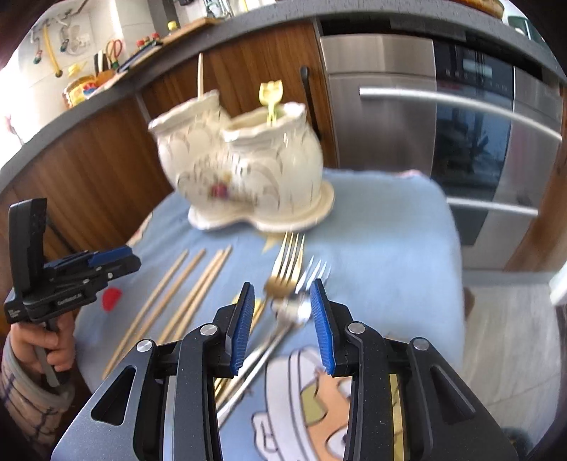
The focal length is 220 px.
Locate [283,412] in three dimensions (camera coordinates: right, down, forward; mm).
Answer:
(0, 120, 111)

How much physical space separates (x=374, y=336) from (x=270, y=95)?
217mm

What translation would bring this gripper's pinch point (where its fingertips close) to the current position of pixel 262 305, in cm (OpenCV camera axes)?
(-1.9, 2.4, 4.9)

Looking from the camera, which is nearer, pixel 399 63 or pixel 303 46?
pixel 399 63

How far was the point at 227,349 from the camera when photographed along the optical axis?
0.219 ft

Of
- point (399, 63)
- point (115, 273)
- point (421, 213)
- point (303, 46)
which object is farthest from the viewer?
point (303, 46)

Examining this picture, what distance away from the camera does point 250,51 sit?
0.30 m

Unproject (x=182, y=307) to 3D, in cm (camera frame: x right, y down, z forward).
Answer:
(-9.9, 7.1, 18.7)

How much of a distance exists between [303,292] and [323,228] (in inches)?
3.00

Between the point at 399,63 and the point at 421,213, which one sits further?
the point at 399,63

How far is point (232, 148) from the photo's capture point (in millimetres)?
168

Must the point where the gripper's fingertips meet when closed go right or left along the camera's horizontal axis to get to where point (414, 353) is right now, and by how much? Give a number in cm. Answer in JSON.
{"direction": "right", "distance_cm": 4.5}

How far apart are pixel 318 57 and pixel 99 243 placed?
597 mm

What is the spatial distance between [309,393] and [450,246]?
0.588 feet

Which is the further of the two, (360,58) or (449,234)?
(360,58)

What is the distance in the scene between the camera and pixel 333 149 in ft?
1.35

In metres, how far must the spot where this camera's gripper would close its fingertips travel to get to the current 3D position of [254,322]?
0.06

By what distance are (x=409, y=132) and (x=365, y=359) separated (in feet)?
1.36

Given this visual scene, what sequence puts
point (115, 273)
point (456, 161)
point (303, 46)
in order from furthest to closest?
point (456, 161) > point (303, 46) > point (115, 273)

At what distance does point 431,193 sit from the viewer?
224 millimetres

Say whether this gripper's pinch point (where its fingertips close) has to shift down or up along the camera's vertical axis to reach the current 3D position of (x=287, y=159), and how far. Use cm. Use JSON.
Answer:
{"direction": "up", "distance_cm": 9.6}

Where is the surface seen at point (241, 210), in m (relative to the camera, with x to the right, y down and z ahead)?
(-0.046, -0.026, 0.236)

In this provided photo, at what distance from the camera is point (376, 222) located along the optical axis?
0.696 ft

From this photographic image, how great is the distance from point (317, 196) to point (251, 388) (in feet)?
0.59

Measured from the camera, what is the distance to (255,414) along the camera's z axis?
0.367 feet

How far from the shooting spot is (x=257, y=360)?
0.14 meters

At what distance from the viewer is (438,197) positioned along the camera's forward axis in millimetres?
217
